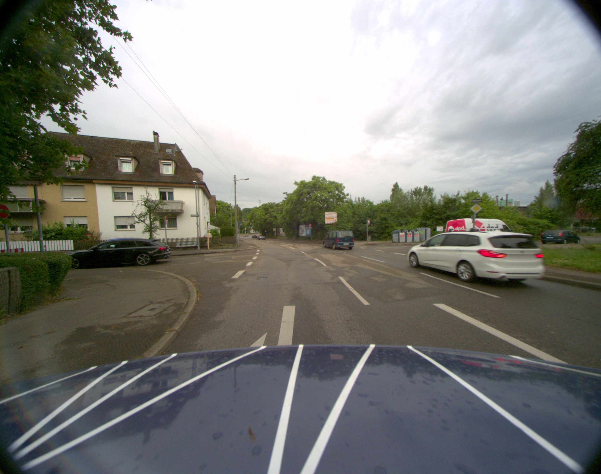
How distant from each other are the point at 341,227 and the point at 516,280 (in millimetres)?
27667

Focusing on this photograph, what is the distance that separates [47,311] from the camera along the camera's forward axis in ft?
15.2

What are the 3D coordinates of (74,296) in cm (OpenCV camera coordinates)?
(-617, 155, 572)

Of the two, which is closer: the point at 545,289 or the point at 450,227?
the point at 545,289

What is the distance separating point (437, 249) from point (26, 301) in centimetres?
1089

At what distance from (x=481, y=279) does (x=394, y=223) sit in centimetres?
3135

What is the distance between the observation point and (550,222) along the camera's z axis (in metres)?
35.0

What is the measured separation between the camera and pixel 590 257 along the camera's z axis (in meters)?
8.88

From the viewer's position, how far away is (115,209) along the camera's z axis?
66.9 feet

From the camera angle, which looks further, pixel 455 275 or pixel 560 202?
pixel 560 202

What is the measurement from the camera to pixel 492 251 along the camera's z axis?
5.79 meters

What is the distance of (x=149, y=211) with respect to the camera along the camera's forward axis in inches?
732

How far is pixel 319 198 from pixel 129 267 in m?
31.7

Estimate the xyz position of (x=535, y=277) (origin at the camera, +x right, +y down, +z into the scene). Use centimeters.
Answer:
(551, 89, 496)

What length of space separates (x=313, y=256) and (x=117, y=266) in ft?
38.7

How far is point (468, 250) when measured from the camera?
21.7ft

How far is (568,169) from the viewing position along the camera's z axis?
34.2 ft

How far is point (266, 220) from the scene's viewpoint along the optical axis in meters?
75.4

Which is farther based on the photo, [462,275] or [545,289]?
[462,275]

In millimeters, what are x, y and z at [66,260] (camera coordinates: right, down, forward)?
(-6666, 605, 5990)

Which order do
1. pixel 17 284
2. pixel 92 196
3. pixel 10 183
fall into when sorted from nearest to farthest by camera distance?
pixel 17 284, pixel 10 183, pixel 92 196

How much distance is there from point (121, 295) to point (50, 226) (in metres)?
19.4

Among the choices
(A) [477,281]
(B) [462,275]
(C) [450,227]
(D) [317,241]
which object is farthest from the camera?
(D) [317,241]
